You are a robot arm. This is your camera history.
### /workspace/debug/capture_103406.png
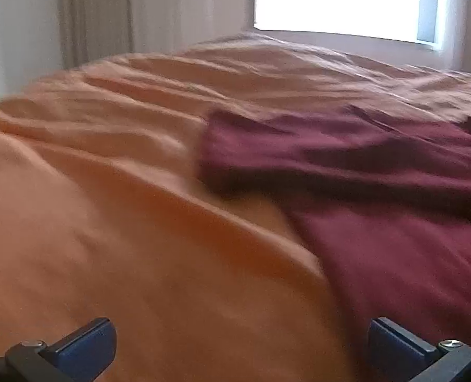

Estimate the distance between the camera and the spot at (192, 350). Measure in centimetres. 16.1 cm
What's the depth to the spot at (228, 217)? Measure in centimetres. 22.2 cm
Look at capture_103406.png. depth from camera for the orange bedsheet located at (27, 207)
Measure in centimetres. 24.5 cm
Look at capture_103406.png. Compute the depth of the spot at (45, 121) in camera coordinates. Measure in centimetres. 40.9 cm
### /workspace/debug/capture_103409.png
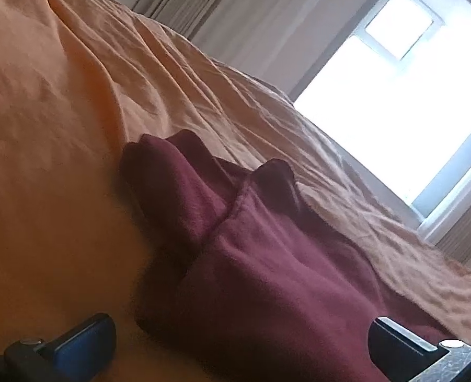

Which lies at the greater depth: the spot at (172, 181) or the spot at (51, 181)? the spot at (172, 181)
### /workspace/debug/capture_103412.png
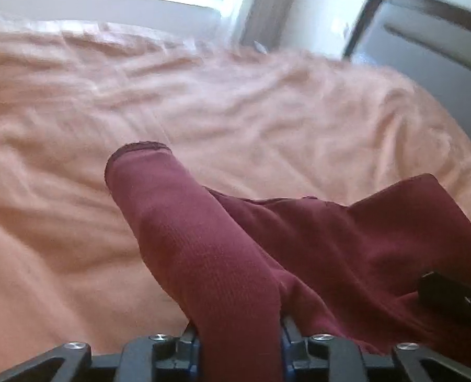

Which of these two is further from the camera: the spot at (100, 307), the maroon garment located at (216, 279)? the spot at (100, 307)
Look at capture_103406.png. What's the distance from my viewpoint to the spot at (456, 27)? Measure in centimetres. 230.9 cm
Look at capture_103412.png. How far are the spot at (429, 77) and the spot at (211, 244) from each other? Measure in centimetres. 166.7 cm
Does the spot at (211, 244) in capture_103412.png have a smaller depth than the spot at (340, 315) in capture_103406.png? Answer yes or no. yes
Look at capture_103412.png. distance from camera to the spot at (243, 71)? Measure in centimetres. 82.4 cm
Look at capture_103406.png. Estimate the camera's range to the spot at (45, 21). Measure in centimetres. 228.0 cm
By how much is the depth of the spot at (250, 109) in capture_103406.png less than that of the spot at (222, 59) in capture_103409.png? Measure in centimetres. 219.7 cm
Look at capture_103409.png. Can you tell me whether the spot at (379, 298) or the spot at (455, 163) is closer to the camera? the spot at (379, 298)
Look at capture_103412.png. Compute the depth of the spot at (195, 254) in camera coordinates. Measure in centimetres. 14.0 cm
